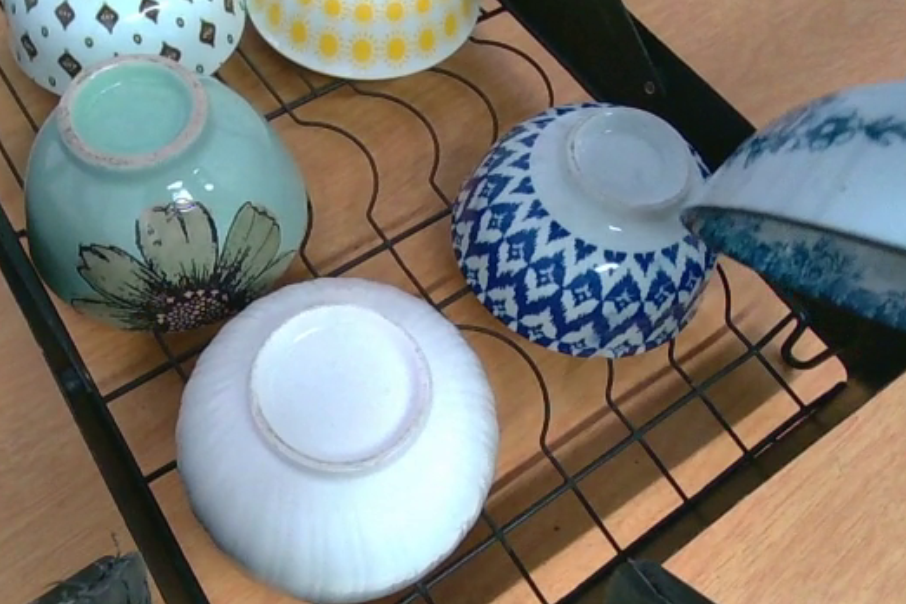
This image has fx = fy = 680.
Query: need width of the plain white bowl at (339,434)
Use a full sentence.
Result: The breadth of the plain white bowl at (339,434) is about 10.4 centimeters.
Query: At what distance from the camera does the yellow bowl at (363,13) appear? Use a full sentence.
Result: Seen from the camera, the yellow bowl at (363,13) lies at a depth of 31.3 centimeters.
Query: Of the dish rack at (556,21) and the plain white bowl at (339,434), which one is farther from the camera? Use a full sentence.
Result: Of the plain white bowl at (339,434) and the dish rack at (556,21), the more remote from the camera is the dish rack.
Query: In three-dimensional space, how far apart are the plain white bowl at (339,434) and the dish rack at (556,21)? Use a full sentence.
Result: The direct distance between the plain white bowl at (339,434) and the dish rack at (556,21) works out to 25.7 centimeters.
